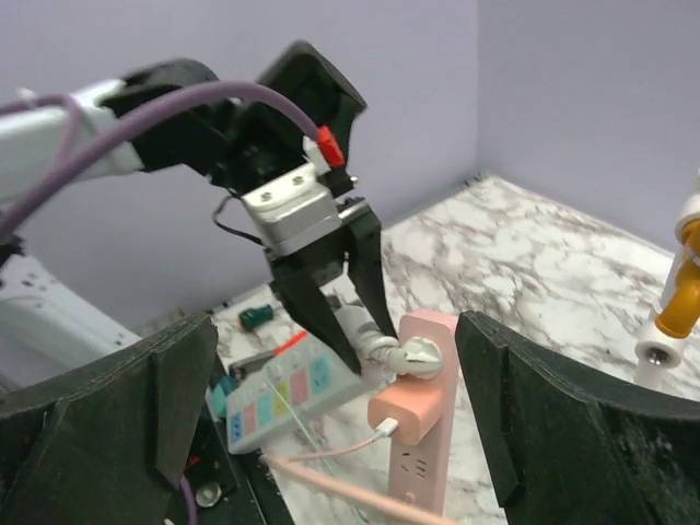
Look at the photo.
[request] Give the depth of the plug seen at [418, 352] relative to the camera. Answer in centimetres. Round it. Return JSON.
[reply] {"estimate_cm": 31}
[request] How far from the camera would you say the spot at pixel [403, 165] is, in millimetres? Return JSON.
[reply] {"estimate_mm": 921}
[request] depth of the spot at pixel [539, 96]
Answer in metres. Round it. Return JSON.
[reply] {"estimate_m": 0.80}
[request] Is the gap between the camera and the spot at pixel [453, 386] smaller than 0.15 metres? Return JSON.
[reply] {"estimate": false}
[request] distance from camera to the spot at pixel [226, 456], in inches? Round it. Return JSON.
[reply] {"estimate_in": 22}
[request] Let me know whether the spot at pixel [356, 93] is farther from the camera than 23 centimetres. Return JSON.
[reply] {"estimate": true}
